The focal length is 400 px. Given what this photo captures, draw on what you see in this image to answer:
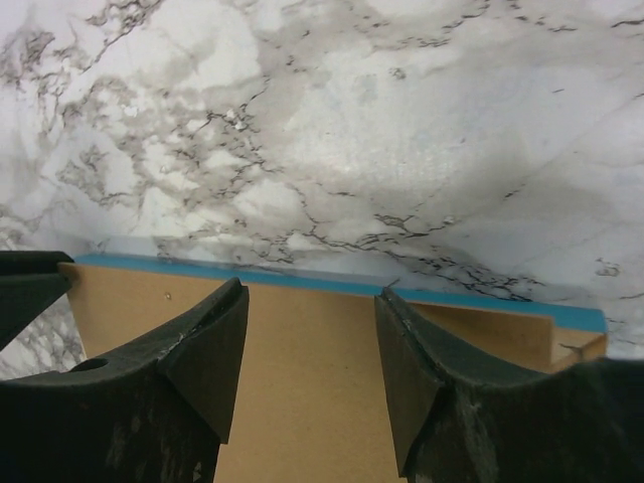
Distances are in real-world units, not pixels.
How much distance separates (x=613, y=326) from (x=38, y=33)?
0.379 metres

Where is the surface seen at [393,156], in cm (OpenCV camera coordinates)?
(2.9, -3.7, 16.7)

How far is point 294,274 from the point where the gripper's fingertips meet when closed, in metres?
0.062

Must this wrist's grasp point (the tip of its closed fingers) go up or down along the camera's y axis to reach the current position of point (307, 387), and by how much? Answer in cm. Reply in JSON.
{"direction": "down", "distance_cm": 5.3}

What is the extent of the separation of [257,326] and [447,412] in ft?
0.492

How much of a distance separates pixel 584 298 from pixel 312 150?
128mm

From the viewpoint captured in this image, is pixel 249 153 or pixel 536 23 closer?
pixel 536 23

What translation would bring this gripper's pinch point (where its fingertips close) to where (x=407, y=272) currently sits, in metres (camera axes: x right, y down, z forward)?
(0.043, -0.007, 0.028)

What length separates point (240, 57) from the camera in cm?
19.5

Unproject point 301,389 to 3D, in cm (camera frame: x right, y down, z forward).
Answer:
(-1.2, 7.4, 20.0)

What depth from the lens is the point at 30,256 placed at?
0.874 feet

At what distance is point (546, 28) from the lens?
0.130 metres

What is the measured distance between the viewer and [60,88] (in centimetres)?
27.7

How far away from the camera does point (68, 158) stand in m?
0.293

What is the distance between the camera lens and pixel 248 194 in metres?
0.213

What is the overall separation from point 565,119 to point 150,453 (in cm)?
15.3

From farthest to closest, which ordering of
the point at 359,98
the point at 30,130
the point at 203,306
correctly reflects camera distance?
the point at 30,130
the point at 359,98
the point at 203,306

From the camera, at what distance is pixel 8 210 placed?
364mm

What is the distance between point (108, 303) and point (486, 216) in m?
0.240

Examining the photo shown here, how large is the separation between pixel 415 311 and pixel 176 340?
6.3 centimetres

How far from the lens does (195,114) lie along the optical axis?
21.8cm

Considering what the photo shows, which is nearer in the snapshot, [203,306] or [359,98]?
[203,306]

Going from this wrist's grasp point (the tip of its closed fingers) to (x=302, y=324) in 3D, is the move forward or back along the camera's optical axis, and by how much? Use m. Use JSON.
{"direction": "forward", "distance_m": 0.039}

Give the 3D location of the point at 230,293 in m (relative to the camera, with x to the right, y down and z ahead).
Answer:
(-0.031, 0.016, 0.131)

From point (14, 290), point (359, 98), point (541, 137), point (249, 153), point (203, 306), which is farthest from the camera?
point (14, 290)

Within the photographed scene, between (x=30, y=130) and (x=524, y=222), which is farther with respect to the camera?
(x=30, y=130)

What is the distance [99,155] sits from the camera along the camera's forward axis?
0.896ft
